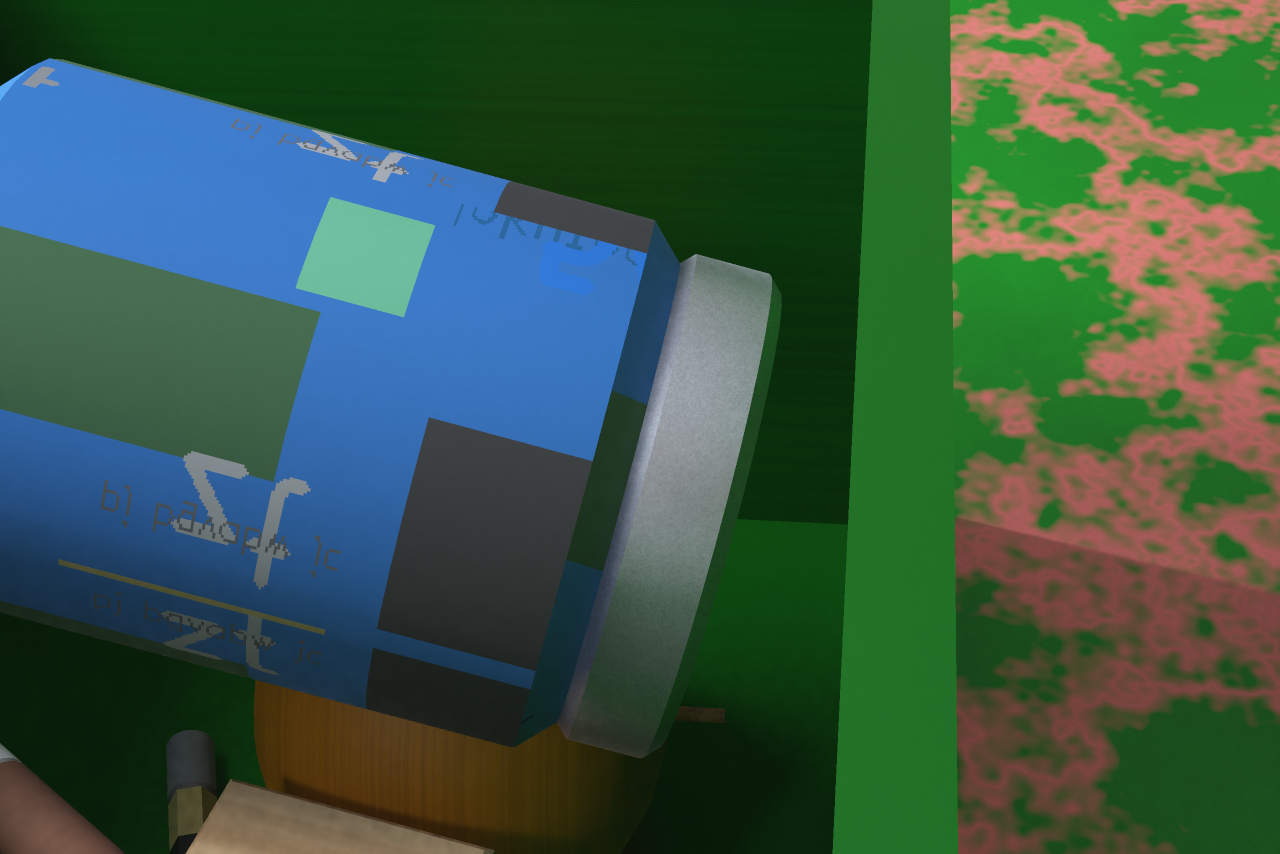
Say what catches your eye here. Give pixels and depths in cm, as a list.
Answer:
- jar (362, 415): 26.5 cm

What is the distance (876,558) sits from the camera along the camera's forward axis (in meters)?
0.208

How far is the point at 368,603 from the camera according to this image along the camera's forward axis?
271 millimetres

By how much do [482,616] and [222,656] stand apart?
1.59 inches

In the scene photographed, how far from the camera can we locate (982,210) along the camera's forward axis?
21.62 inches

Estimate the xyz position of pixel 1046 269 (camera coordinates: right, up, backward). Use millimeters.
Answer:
(102, 40, -528)

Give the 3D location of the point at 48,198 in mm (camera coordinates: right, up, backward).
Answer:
(-76, 29, -268)

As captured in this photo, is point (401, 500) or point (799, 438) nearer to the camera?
point (401, 500)

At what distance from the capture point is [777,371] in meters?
0.430

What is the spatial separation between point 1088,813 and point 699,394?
0.165 m

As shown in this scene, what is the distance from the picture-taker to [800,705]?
1.364 ft

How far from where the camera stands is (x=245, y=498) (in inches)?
10.48

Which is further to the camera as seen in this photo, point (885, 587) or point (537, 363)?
point (537, 363)

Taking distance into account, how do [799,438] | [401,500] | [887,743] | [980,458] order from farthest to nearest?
[980,458] > [799,438] > [401,500] > [887,743]

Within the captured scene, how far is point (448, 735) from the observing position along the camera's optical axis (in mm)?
330

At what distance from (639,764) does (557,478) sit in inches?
3.84

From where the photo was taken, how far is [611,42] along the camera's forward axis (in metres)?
0.384

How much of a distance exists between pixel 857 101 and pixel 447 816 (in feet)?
0.495
